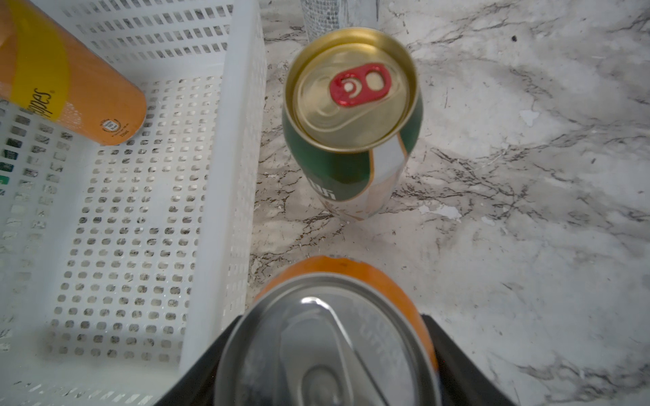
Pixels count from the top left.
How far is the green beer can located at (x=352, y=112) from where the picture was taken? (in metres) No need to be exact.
0.09

